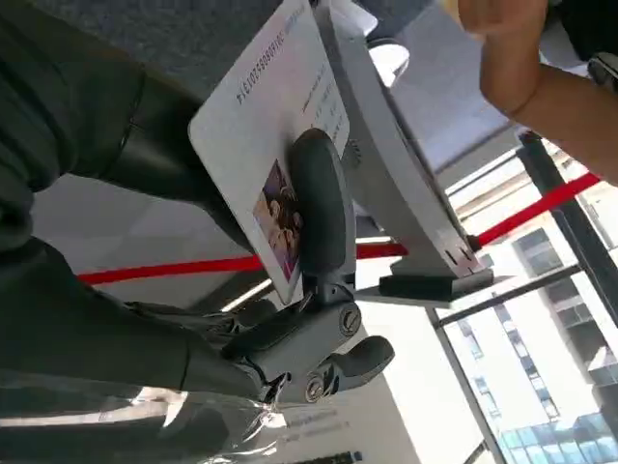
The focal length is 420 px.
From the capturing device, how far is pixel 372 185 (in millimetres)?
1271

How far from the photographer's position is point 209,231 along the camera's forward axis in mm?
2786

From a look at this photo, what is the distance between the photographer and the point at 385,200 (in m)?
1.244

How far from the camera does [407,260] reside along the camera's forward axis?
120.8cm

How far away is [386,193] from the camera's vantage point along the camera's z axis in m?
1.240

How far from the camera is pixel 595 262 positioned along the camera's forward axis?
9.536ft

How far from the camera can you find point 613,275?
2.820 metres

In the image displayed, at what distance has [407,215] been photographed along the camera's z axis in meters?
1.203

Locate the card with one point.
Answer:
[273, 125]
